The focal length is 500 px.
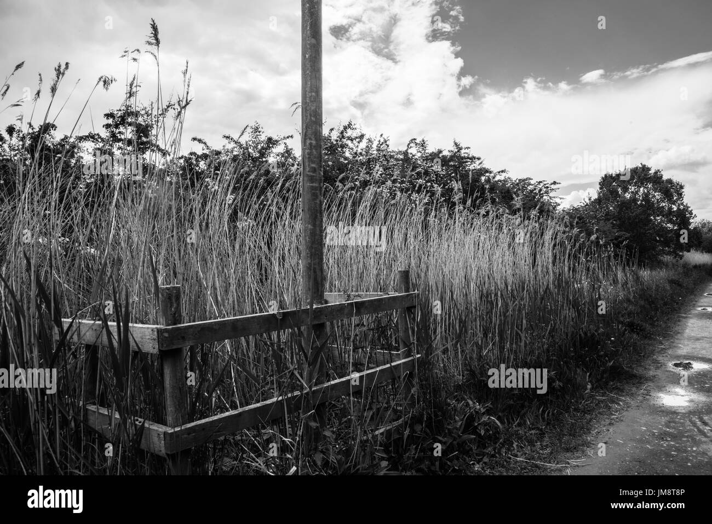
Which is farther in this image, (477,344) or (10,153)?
(477,344)

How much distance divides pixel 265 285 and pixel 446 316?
5.17ft

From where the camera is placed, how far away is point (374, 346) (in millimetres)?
3502

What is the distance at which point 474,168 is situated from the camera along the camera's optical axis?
1109 centimetres

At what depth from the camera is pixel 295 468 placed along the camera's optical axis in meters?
2.05

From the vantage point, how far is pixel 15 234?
1.96 m

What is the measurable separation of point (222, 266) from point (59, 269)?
3.22 feet

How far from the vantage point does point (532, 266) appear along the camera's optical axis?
18.6 feet

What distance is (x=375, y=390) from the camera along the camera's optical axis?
2783mm

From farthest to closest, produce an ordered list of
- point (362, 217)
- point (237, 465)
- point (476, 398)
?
point (362, 217)
point (476, 398)
point (237, 465)

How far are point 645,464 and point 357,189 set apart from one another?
357cm

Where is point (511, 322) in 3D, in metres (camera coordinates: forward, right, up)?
(4.25, 1.32, -0.52)

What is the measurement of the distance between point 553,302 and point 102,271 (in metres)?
4.36

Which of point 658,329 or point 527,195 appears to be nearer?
point 658,329

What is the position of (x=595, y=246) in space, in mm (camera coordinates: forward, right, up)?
(9789, 4702, 312)

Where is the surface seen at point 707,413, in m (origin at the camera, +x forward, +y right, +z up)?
(3.79, 2.67, -1.15)

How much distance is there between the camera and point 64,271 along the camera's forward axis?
7.51 ft

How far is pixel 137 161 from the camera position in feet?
8.29

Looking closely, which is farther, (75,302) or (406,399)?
(406,399)

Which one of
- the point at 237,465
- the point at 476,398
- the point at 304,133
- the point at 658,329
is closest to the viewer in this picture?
the point at 237,465

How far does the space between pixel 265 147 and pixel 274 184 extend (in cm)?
298

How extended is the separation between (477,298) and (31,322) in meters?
3.43

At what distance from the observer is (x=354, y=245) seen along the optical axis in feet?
13.9
